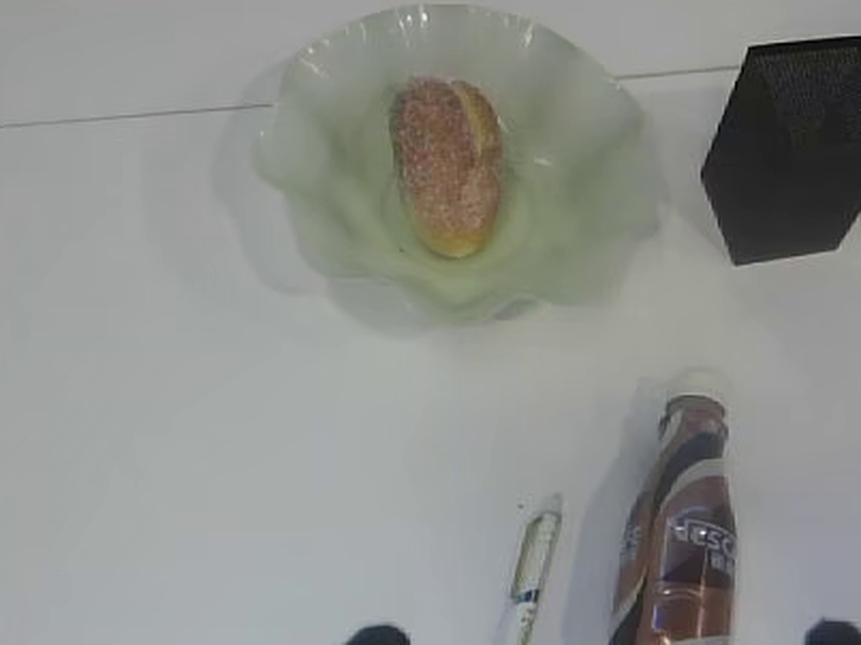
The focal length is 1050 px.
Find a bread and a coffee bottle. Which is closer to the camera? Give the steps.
Bread: at (445, 131), depth: about 57.0 cm
Coffee bottle: at (678, 562), depth: about 49.2 cm
Comparison: 49.2 < 57.0
Closer to the camera: coffee bottle
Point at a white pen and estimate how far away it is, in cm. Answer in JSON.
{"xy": [539, 532], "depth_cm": 54.0}
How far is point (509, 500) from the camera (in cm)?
55.3
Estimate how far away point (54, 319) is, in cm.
55.8
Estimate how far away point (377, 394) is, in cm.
56.8
